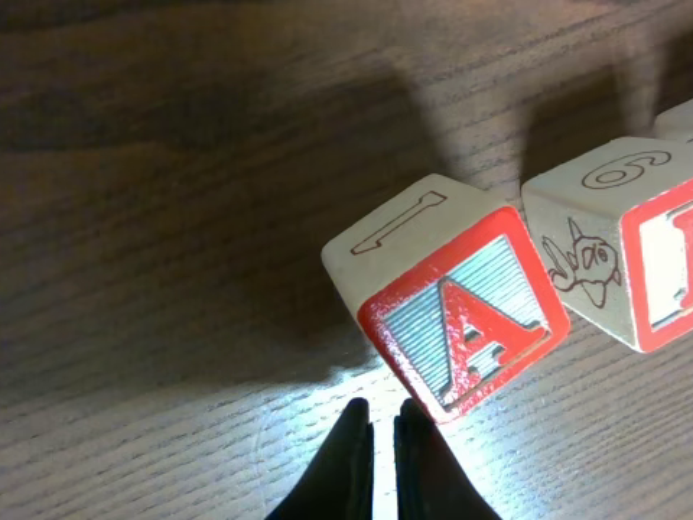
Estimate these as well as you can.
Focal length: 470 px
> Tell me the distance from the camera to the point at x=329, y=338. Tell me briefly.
Looks like 4.0 inches.
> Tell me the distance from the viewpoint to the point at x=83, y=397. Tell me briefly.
That's 3.7 inches.
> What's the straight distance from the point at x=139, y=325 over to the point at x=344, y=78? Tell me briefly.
It comes to 2.4 inches.
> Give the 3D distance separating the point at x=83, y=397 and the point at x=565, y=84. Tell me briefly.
4.6 inches
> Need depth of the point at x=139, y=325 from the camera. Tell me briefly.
Looks like 3.6 inches.
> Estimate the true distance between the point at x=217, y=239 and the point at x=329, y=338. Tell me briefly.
Just about 1.2 inches.
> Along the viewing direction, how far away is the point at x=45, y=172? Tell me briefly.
Roughly 3.2 inches.
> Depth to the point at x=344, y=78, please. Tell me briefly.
Approximately 3.4 inches.
